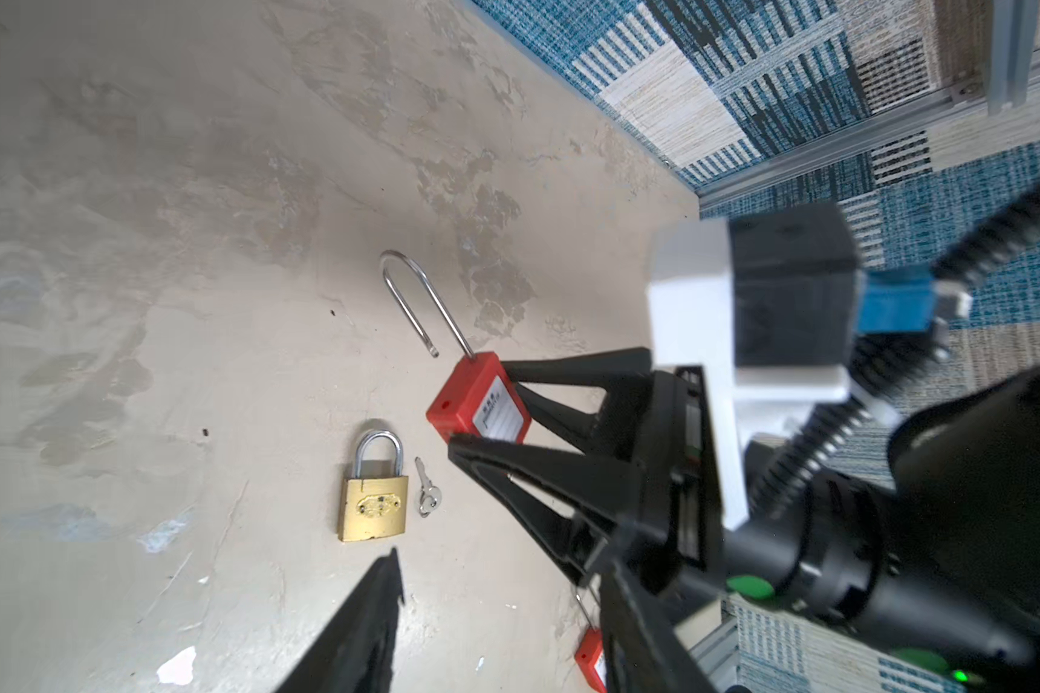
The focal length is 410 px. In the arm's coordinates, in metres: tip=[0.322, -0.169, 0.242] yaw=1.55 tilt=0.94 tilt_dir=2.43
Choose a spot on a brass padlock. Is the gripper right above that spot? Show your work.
Brass padlock: pixel (372, 517)
Spot straight below the gripper: (261, 494)
Offset right in the picture ≈ 0.068 m
Offset up in the picture ≈ -0.019 m
Picture right, in the arm's axes = (cos(yaw), sin(yaw)) = (cos(1.55), sin(1.55)) = (0.021, 1.000)
Picture up, in the arm's axes = (-sin(yaw), cos(yaw)) = (-1.000, 0.021)
Move = offset right × picture right + offset up × picture up = 0.068 × (0.021, 1.000) + (-0.019) × (-1.000, 0.021) = (0.020, 0.068) m
New position = tip + move = (0.322, -0.169) + (0.020, 0.068) = (0.342, -0.101) m
Distance to move = √(0.020² + 0.068²) = 0.071 m
Lined up (within 0.02 m)? 0.071 ≥ 0.02, so no
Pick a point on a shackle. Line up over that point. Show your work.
Shackle: pixel (392, 253)
Spot straight below the gripper: (261, 494)
Offset right in the picture ≈ 0.075 m
Offset up in the picture ≈ 0.174 m
Picture right, in the arm's axes = (cos(yaw), sin(yaw)) = (cos(1.55), sin(1.55)) = (0.021, 1.000)
Picture up, in the arm's axes = (-sin(yaw), cos(yaw)) = (-1.000, 0.021)
Move = offset right × picture right + offset up × picture up = 0.075 × (0.021, 1.000) + 0.174 × (-1.000, 0.021) = (-0.172, 0.079) m
New position = tip + move = (0.322, -0.169) + (-0.172, 0.079) = (0.150, -0.090) m
Distance to move = √((-0.172)² + 0.079²) = 0.189 m
Lined up before moving (within 0.02 m)? 0.189 ≥ 0.02, so no
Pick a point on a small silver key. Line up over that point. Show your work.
Small silver key: pixel (432, 497)
Spot straight below the gripper: (261, 494)
Offset right in the picture ≈ 0.127 m
Offset up in the picture ≈ -0.012 m
Picture right, in the arm's axes = (cos(yaw), sin(yaw)) = (cos(1.55), sin(1.55)) = (0.021, 1.000)
Picture up, in the arm's axes = (-sin(yaw), cos(yaw)) = (-1.000, 0.021)
Move = offset right × picture right + offset up × picture up = 0.127 × (0.021, 1.000) + (-0.012) × (-1.000, 0.021) = (0.015, 0.127) m
New position = tip + move = (0.322, -0.169) + (0.015, 0.127) = (0.337, -0.042) m
Distance to move = √(0.015² + 0.127²) = 0.128 m
Lined up before moving (within 0.02 m)? 0.128 ≥ 0.02, so no
